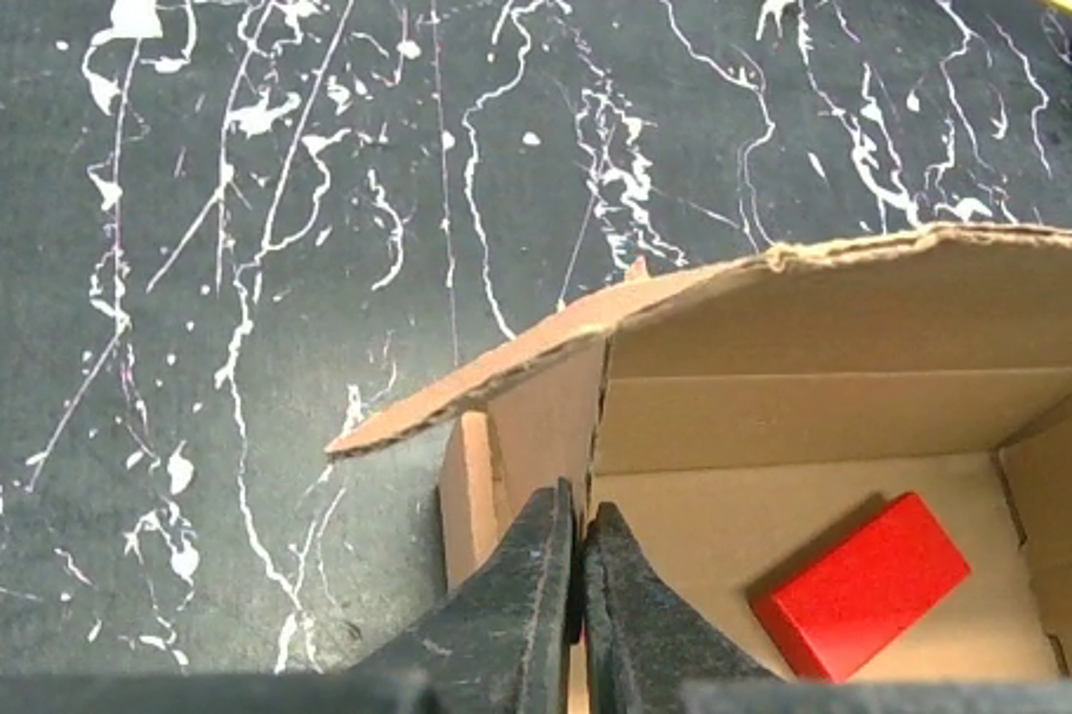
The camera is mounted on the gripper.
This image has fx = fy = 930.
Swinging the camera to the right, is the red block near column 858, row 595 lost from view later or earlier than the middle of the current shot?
later

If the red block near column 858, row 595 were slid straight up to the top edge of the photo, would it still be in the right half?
yes

